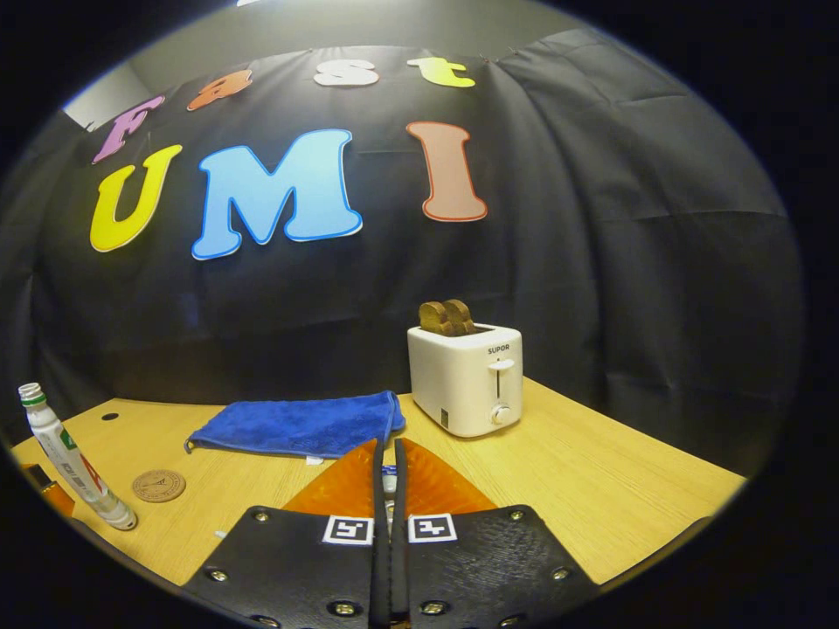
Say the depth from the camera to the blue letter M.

0.510 meters

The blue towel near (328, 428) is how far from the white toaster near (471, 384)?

0.220 meters

